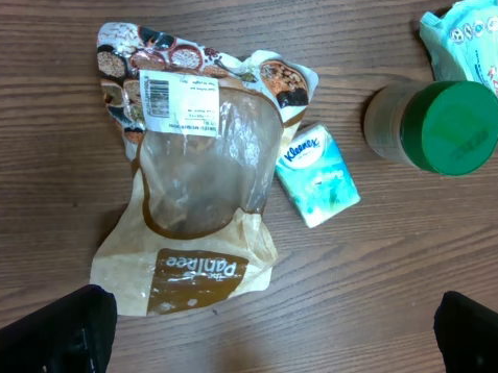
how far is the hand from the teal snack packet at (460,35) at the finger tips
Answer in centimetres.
28.8
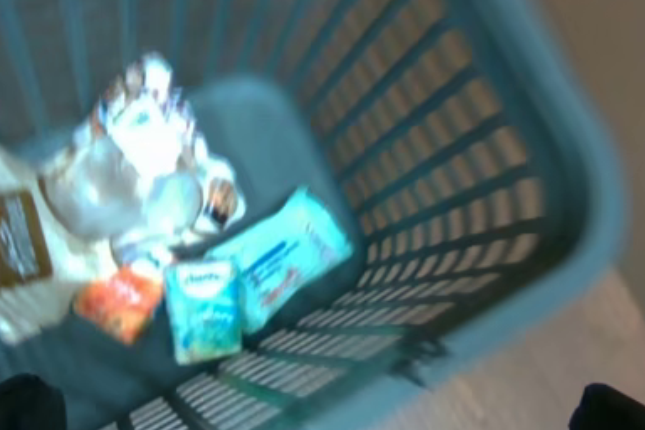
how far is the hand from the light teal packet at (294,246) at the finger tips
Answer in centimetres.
37.6
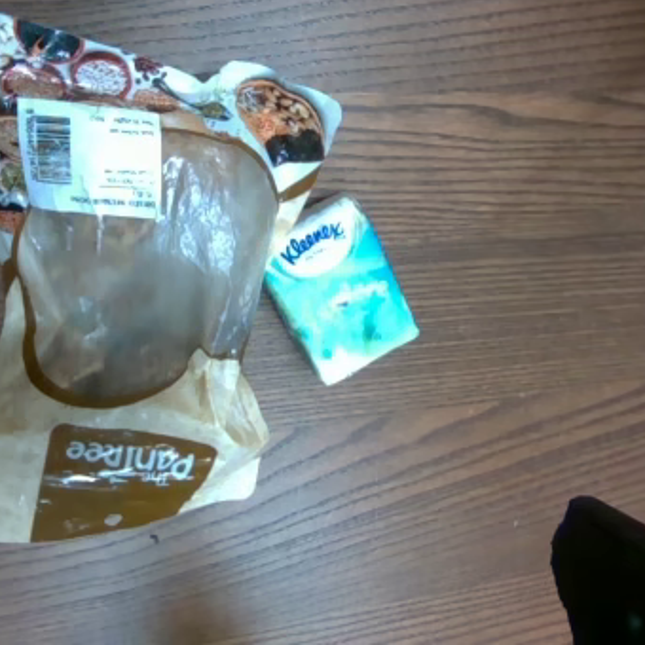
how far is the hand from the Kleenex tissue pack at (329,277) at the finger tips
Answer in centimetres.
18.7
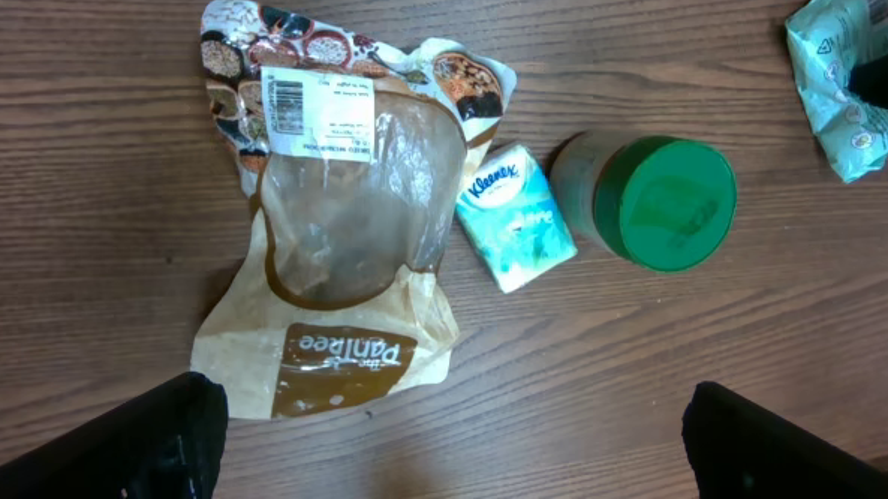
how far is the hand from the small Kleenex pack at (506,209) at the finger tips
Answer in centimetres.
18.8
